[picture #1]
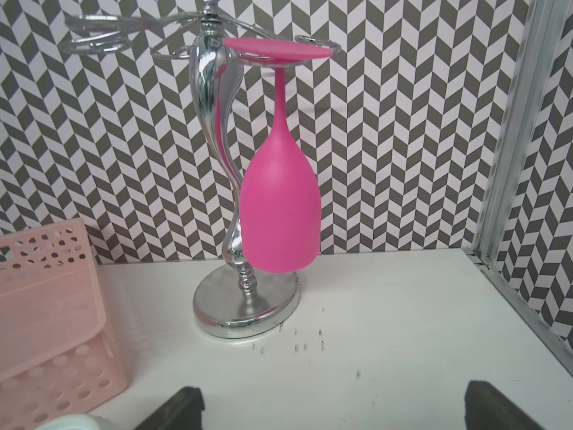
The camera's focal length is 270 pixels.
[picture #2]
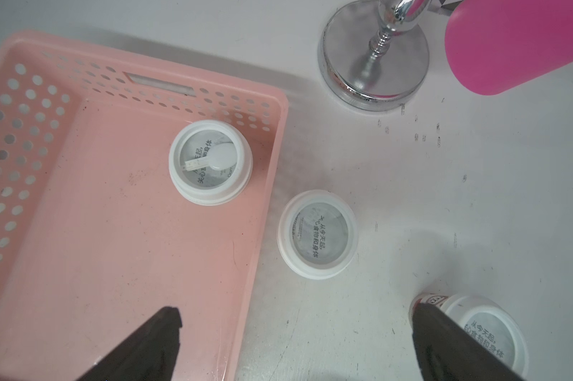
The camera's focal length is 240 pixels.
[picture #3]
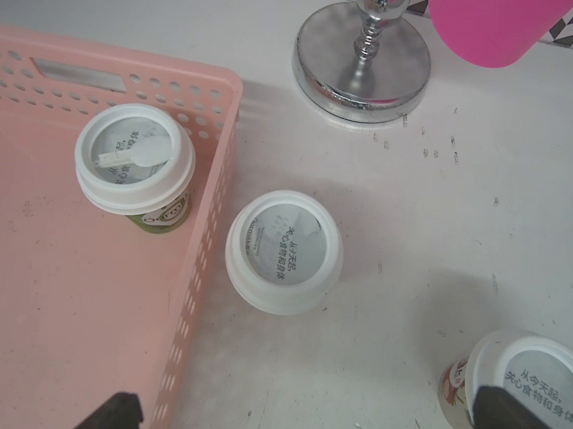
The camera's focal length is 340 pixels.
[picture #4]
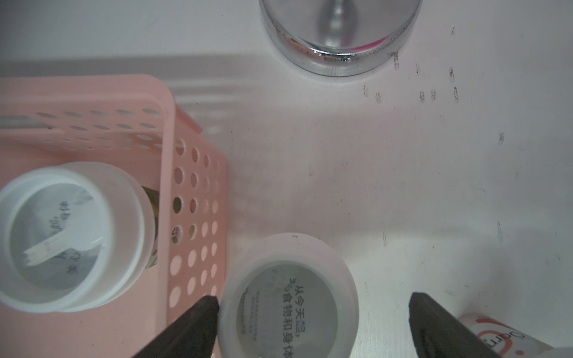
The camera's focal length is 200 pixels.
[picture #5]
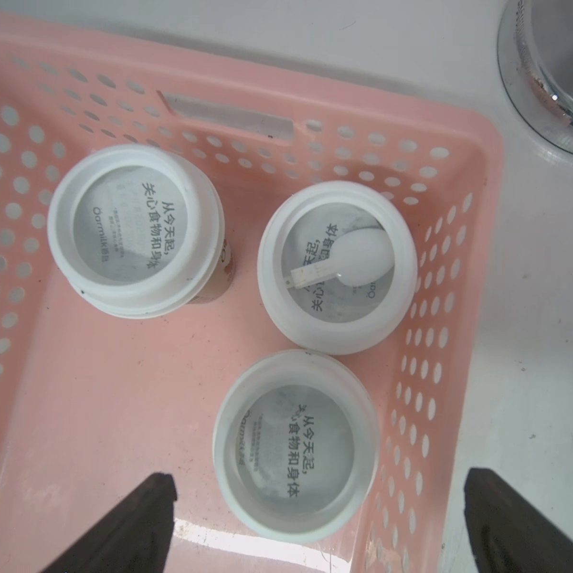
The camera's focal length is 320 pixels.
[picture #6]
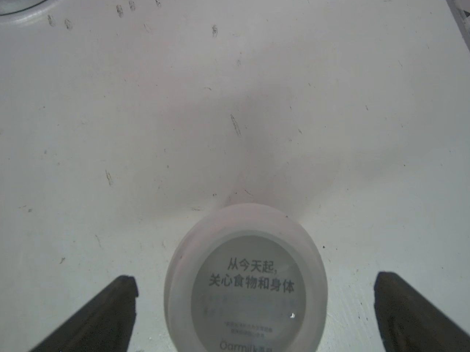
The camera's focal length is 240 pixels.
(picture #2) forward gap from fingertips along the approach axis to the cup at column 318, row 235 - 10.3 cm.
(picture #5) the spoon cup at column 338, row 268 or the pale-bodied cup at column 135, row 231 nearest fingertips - The spoon cup.
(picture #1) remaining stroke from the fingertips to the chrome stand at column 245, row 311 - 19.9 cm.
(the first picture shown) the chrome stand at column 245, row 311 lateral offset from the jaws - 9.0 cm left.
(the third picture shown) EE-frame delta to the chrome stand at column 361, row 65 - 7.6 cm right, 4.9 cm up and 31.7 cm forward.
